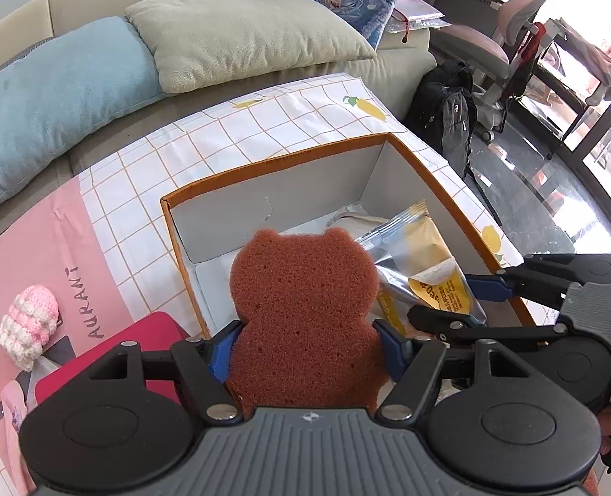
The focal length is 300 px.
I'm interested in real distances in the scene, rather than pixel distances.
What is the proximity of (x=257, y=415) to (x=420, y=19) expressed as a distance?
94.8 centimetres

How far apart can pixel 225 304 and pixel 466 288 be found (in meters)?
0.21

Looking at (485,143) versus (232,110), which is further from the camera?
(485,143)

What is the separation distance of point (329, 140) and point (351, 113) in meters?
0.08

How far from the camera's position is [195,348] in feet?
0.30

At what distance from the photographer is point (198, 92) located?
1.402 feet

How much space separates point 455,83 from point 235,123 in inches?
29.28

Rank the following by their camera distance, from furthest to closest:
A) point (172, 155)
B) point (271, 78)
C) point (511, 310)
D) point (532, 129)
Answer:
point (532, 129)
point (271, 78)
point (172, 155)
point (511, 310)

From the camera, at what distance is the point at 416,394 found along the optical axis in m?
0.06

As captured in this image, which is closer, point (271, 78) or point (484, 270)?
point (484, 270)

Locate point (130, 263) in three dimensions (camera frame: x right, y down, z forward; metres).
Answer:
(-0.189, 0.015, 0.280)

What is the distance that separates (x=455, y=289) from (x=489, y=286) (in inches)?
1.00

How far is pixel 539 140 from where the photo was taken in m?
1.32

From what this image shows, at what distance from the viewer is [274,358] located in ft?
0.38

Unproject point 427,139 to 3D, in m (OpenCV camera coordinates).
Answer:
(0.342, -0.307, 0.744)

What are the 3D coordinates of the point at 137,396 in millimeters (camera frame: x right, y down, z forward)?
(-42, 36, 58)

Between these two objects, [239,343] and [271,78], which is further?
[271,78]

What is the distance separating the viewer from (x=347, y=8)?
0.56 meters

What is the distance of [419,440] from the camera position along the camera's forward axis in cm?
4.8

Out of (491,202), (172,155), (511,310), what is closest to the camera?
(511,310)

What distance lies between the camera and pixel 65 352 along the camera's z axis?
0.22m

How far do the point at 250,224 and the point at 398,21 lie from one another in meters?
0.73

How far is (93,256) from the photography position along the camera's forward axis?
27.5 cm
